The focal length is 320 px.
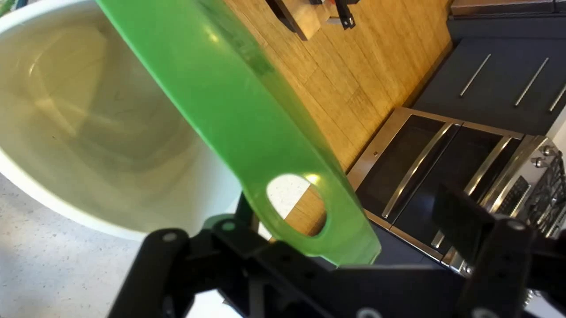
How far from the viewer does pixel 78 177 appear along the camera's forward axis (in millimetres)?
356

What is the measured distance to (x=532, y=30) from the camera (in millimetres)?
1889

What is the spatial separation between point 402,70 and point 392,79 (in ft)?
0.330

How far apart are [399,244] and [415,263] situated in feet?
0.423

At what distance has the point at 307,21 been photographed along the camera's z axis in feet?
2.648

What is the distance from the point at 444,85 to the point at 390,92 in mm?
348

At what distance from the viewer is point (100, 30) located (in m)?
0.432

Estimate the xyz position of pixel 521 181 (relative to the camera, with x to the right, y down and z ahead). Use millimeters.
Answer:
(1076, 98, 1483)

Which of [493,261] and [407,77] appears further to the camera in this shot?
[407,77]

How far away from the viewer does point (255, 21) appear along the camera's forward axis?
4.920 ft

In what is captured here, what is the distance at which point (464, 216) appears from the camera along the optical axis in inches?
5.28

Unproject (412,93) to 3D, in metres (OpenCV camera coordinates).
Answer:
(0.893, -0.466, 2.275)

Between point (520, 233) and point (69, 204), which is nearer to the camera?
point (520, 233)

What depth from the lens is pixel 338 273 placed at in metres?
0.084

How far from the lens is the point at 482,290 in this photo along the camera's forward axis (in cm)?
7.7

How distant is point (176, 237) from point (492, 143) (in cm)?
189.2

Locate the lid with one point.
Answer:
[230,119]

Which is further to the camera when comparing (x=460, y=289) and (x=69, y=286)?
(x=69, y=286)
